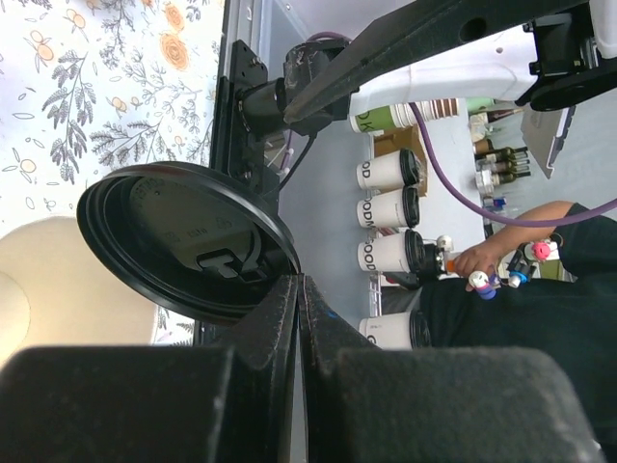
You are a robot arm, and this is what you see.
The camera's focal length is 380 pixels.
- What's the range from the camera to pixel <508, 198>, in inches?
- It's 95.4 in away.
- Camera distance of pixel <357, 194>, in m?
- Estimated at 0.849 m.
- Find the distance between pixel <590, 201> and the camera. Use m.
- Roughly 2.238 m.
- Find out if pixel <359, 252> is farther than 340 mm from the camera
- yep
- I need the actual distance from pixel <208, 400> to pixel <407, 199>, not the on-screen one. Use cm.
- About 76.5 cm apart.
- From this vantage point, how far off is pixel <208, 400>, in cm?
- 3.9 cm from the camera.
